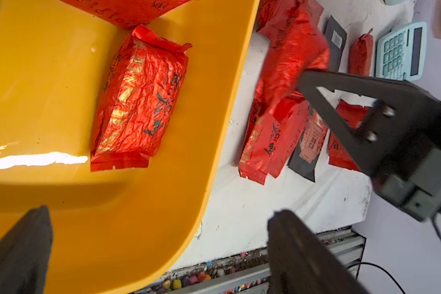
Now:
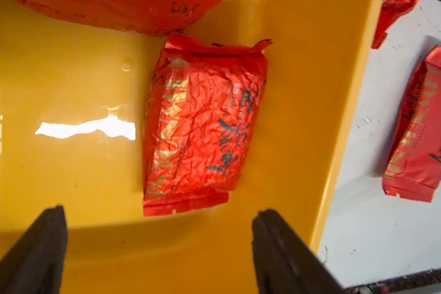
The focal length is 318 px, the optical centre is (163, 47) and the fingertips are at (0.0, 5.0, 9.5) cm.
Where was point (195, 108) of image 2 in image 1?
[145, 80]
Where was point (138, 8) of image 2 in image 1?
out of view
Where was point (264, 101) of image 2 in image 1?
[183, 86]
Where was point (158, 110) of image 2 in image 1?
[120, 79]
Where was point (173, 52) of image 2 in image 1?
[136, 39]
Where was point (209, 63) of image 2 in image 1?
[157, 51]
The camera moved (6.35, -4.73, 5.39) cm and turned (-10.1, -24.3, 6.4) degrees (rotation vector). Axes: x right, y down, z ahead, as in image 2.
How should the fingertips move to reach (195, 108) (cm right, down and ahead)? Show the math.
Same point in image 1: (145, 80)
Lens distortion: small
Without the rotation = (145, 80) rotated by (10.1, 24.3, -6.4) degrees = (286, 17)
Parallax in x = 286 − 195 = 91 px
Pixels from centre = 286 − 163 = 123 px
Depth = (focal length × move right − pixels from centre × move ahead) ÷ parallax = (318 × 6.35 − 123 × 5.39) ÷ 91 = (2019.3 − 662.97) ÷ 91 = 1356.33 ÷ 91 = 14.9 cm
Right of the camera ≈ 1.5 cm
Down from the camera ≈ 2.6 cm
From the fingertips = (right, down, depth) − fingertips = (1.5, 2.6, 14.9) − (0.0, 5.0, 9.5) = (1.5, -2.4, 5.4) cm
Between the fingers? no
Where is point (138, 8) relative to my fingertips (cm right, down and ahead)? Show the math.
Same point in image 1: out of view, so can't triangulate
Depth by eye ≈ 11.6 cm
Right of the camera = (x − centre x) × depth ÷ focal length = (138 − 163) × 11.6 ÷ 318 = -0.9 cm
Down from the camera = (y − centre y) × depth ÷ focal length = (8 − 47) × 11.6 ÷ 318 = -1.4 cm
From the fingertips = (right, down, depth) − fingertips = (-0.9, -1.4, 11.6) − (0.0, 5.0, 9.5) = (-0.9, -6.4, 2.1) cm
Between the fingers? no
